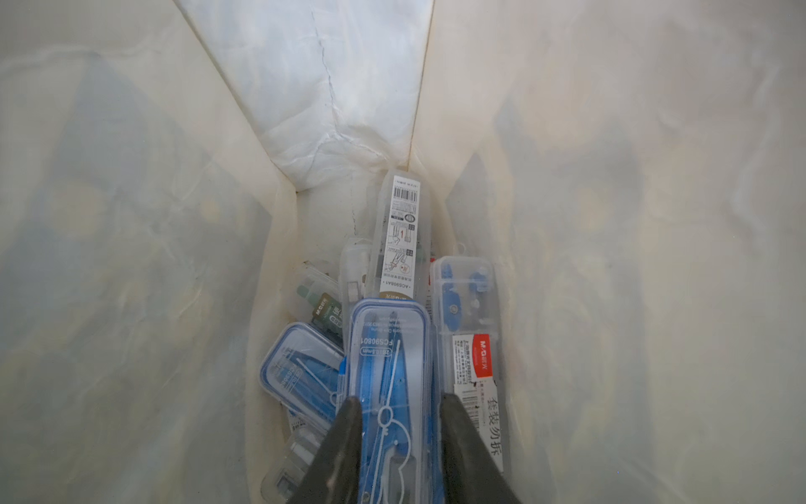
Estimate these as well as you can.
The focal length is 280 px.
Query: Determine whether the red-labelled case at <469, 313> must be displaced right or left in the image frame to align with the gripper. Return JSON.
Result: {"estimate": "left"}
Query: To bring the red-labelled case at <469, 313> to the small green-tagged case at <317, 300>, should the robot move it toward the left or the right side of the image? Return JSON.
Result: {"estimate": "left"}
